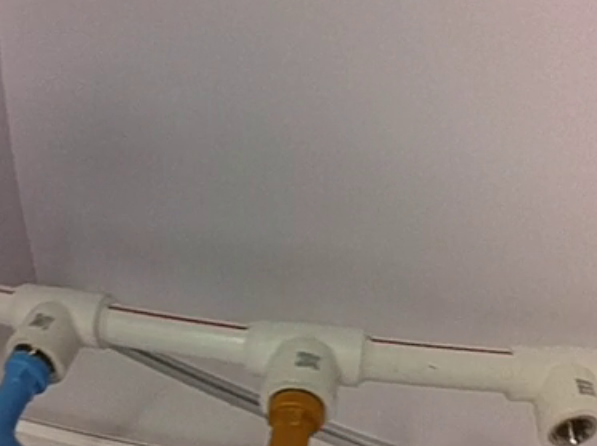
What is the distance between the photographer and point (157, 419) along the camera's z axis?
726 millimetres

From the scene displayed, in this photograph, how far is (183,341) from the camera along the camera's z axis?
0.295m

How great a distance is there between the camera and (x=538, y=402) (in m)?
0.262

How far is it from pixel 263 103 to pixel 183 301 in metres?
0.344

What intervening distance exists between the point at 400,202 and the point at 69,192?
549mm

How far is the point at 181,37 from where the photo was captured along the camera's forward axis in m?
0.634

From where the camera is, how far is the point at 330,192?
620 mm

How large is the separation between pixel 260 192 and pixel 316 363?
0.419 m

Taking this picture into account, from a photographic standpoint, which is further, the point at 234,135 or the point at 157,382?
the point at 157,382

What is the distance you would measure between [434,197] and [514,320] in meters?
0.165

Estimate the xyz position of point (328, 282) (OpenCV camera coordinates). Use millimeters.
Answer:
(37, 72, 669)

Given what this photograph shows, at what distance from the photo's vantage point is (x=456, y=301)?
23.47 inches

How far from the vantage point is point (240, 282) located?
2.416 ft

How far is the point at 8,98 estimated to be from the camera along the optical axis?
839mm

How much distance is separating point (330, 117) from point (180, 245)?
0.309m

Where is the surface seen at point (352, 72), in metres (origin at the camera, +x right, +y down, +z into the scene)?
(0.056, -0.155, 0.554)

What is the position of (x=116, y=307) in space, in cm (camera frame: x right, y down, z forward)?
(-10.6, 4.9, 30.6)

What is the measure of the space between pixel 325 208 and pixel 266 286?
15.1cm

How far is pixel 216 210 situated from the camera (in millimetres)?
711

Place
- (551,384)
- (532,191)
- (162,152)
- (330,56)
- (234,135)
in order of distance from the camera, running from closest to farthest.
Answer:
(551,384) → (532,191) → (330,56) → (234,135) → (162,152)

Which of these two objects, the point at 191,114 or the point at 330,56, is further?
the point at 191,114

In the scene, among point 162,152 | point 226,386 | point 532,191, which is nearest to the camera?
point 532,191

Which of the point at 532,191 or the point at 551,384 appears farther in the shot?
the point at 532,191
